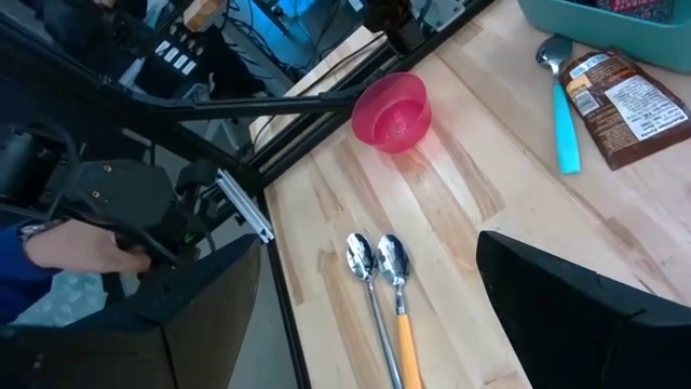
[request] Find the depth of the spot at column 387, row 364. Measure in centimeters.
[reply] ~39 cm
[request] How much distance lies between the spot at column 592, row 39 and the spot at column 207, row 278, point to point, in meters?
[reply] ~0.47 m
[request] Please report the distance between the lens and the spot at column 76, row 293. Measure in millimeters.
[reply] ~2105 mm
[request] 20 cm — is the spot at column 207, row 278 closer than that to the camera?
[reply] Yes
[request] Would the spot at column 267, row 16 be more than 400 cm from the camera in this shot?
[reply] No
